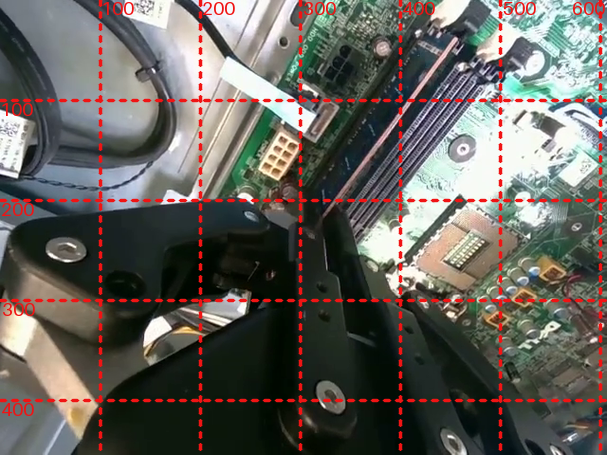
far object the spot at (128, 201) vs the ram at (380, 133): the spot at (128, 201)
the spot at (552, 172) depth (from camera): 6.5 in
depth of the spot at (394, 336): 3.3 in
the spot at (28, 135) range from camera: 6.0 in
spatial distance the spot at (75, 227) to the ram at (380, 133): 3.7 in
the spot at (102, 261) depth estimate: 2.7 in
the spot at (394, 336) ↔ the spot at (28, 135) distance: 6.3 in
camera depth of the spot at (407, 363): 3.0 in
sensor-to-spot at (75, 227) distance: 2.9 in
